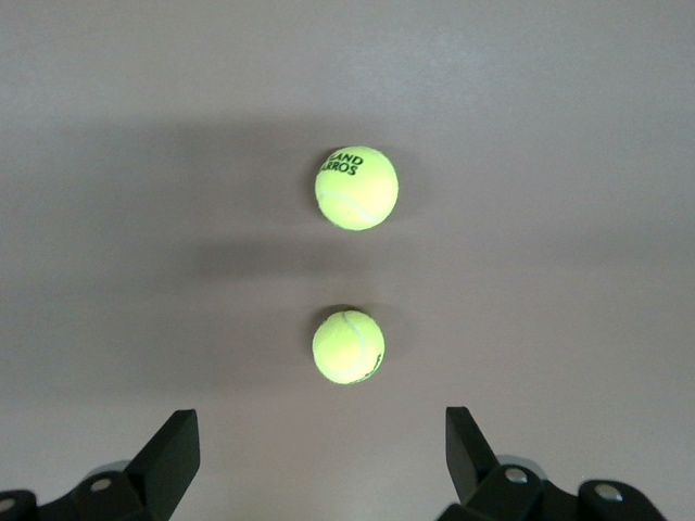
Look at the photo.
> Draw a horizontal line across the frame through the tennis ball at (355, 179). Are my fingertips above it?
no
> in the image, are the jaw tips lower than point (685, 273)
yes
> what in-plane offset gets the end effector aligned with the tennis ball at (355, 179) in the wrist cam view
right: 1.7 centimeters, up: 10.4 centimeters
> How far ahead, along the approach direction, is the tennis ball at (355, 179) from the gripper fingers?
approx. 16.8 centimeters
